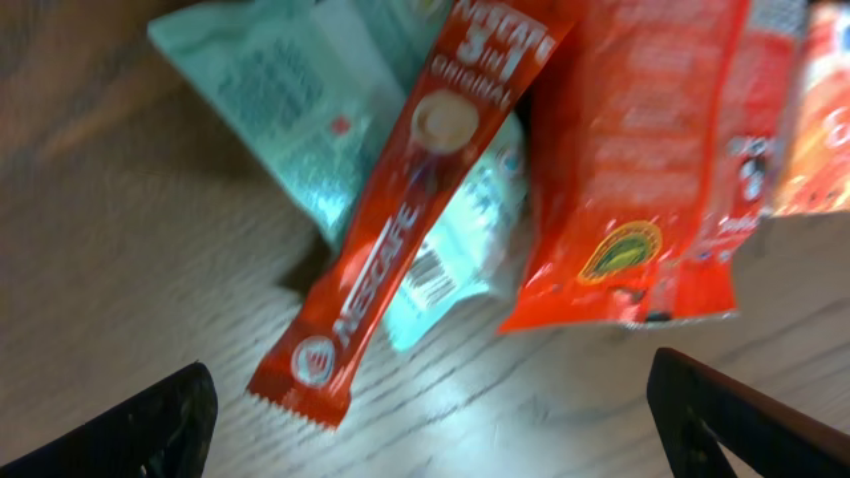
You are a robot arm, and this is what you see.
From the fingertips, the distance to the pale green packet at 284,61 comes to 0.097 m.
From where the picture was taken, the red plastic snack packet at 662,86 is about 0.129 m away.
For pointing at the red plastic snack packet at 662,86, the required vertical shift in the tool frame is up.
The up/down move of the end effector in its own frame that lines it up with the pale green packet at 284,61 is 0.066 m up.
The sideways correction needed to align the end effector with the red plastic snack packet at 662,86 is 0.072 m right.
